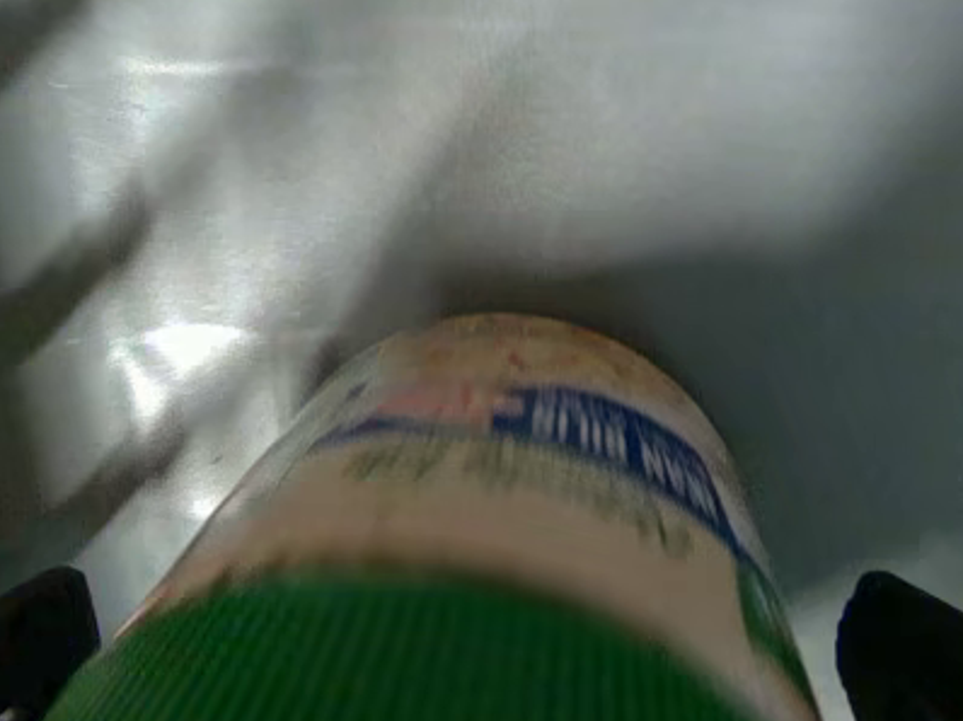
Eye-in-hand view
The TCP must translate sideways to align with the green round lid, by 0.7 centimeters to the left.
